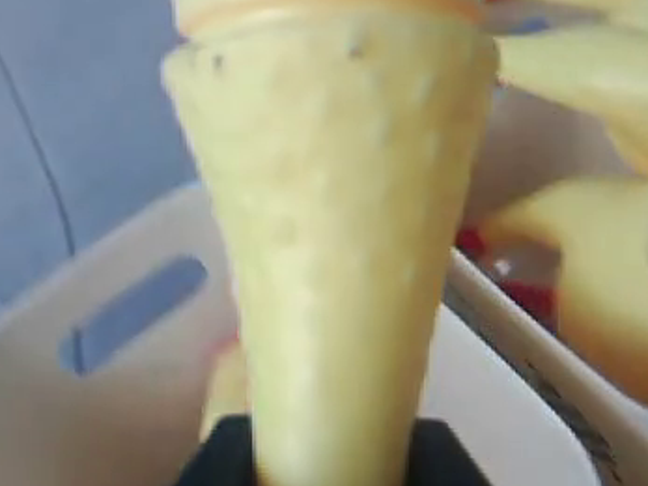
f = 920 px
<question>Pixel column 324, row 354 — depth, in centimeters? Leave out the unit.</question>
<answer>9.4</answer>
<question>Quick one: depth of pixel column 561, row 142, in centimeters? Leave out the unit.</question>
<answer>48.8</answer>
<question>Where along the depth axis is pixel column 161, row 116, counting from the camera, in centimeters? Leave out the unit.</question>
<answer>55.6</answer>
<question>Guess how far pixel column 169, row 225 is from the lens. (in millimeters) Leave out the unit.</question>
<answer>403</answer>
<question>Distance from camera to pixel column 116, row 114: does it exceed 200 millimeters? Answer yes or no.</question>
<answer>Yes</answer>
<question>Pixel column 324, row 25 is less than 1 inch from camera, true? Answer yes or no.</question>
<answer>No</answer>
